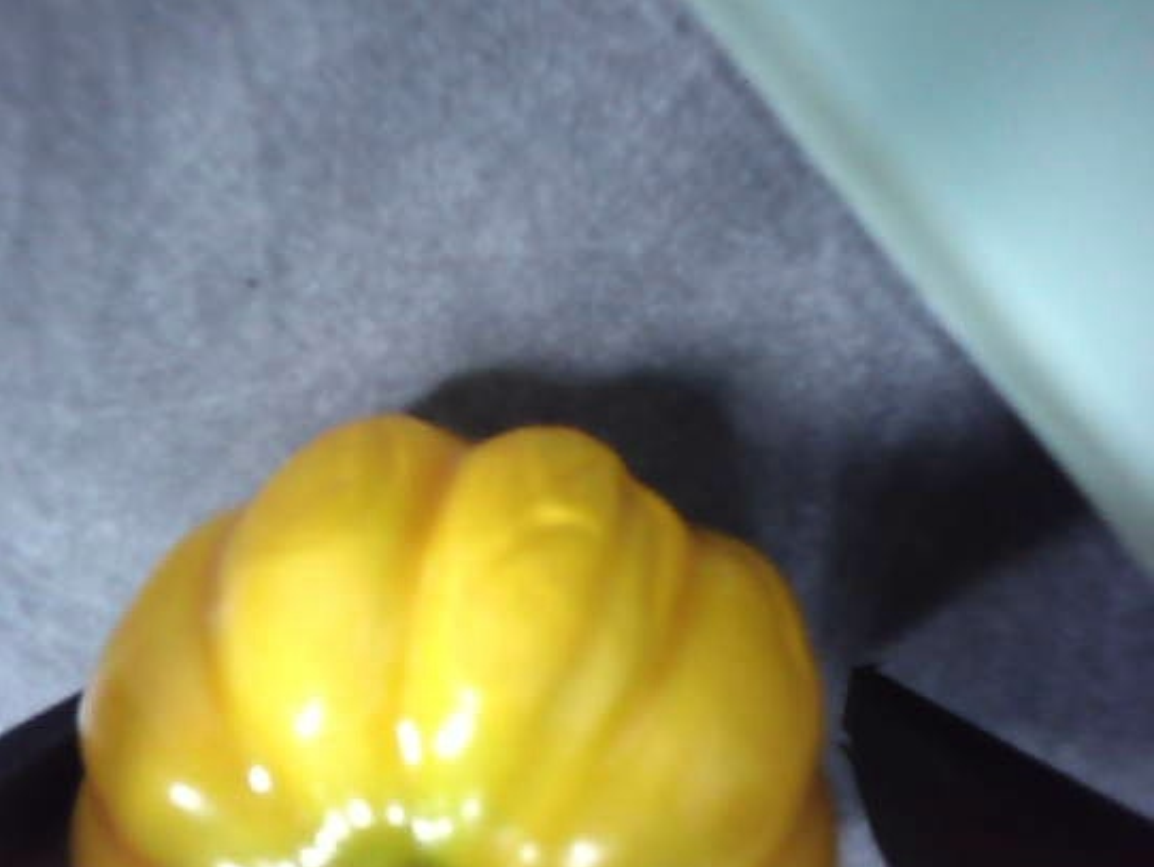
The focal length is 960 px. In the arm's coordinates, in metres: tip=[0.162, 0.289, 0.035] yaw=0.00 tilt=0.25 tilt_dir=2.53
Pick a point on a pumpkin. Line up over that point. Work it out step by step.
Pumpkin: pixel (463, 691)
Going straight down, the gripper lands at: (497, 702)
Offset right in the image ~ 0.004 m
Offset up in the image ~ 0.020 m
Image right, in the arm's axes = (cos(yaw), sin(yaw)) = (cos(0.00), sin(0.00)) = (1.000, 0.000)
Image up, in the arm's axes = (-sin(yaw), cos(yaw)) = (0.000, 1.000)
Move = offset right * image right + offset up * image up = 0.004 * (1.000, 0.000) + 0.020 * (0.000, 1.000) = (0.004, 0.020) m
Goal = tip + move = (0.162, 0.289) + (0.004, 0.020) = (0.166, 0.309) m
Length of the move = sqrt(0.004**2 + 0.020**2) = 0.02040 m
Lined up before moving (within 0.02 m)? 0.02040 >= 0.02, so no
